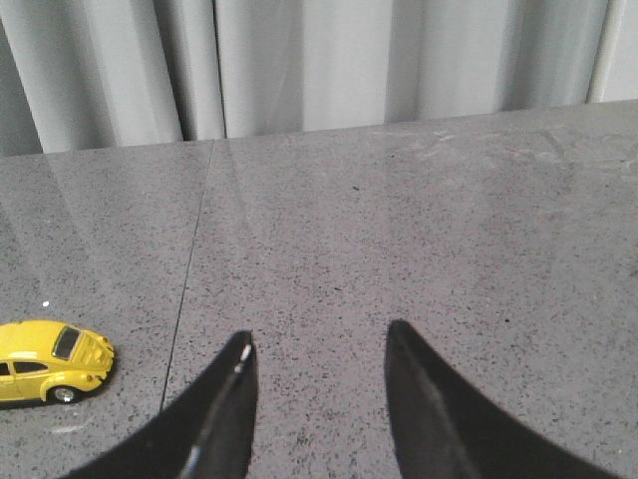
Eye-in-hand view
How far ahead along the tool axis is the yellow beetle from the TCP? 15.1 cm
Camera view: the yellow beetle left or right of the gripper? left
